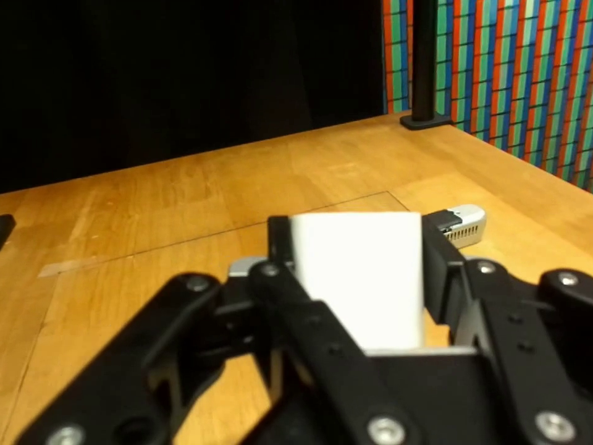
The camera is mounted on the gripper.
nearest pick (the spot at pixel (181,293), the spot at pixel (285,59)):
spot at pixel (181,293)
est. distance the spot at pixel (217,251) to the spot at pixel (550,206) (mm):
290
viewer distance to the spot at pixel (171,225) (mm):
449
the spot at pixel (217,251) observed depth (mm):
396
